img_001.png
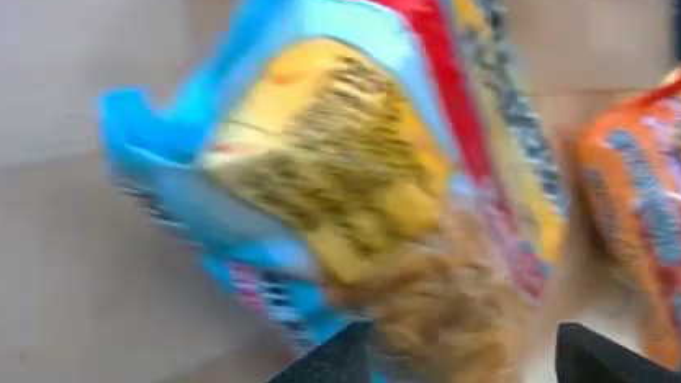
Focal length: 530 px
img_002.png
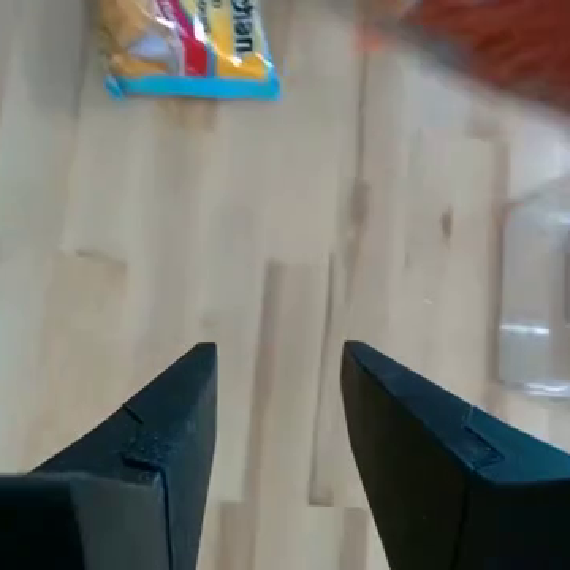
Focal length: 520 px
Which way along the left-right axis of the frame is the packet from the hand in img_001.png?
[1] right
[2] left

1

